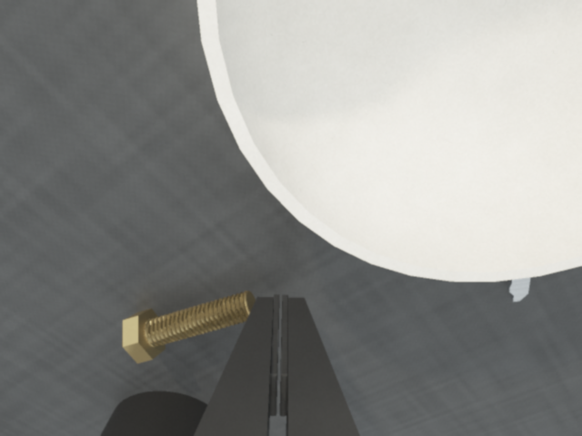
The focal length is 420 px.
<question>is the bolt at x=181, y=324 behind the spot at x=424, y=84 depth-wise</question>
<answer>yes</answer>
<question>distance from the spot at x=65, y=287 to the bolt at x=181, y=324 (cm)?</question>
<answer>4.3 centimeters</answer>
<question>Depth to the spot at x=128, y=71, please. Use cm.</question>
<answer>10.6 centimeters</answer>
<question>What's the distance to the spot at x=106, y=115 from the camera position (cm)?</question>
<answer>11.3 centimeters</answer>
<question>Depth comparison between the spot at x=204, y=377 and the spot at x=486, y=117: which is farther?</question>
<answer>the spot at x=204, y=377</answer>
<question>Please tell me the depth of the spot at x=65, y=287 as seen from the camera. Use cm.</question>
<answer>14.6 centimeters</answer>
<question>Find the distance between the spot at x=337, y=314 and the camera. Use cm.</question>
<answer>15.2 centimeters</answer>
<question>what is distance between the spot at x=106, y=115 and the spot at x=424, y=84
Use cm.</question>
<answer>8.3 centimeters</answer>
